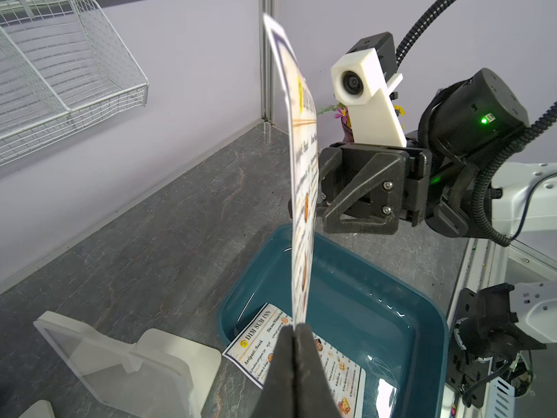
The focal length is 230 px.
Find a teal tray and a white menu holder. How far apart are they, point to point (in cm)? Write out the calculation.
Teal tray: at (369, 314), depth ~ 47.3 cm
White menu holder: at (151, 378), depth ~ 25.0 cm
Difference in the image plane ~ 31.0 cm
Depth difference = 47.3 - 25.0 = 22.3 cm
Straight-line distance = sqrt(difference in the image plane**2 + depth difference**2) = sqrt(31.0**2 + 22.3**2) = 38.2 cm
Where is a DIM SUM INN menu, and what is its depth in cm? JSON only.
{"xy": [251, 347], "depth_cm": 35.4}
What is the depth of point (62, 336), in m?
0.24
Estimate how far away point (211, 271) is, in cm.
50.4
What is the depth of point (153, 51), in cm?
50.7
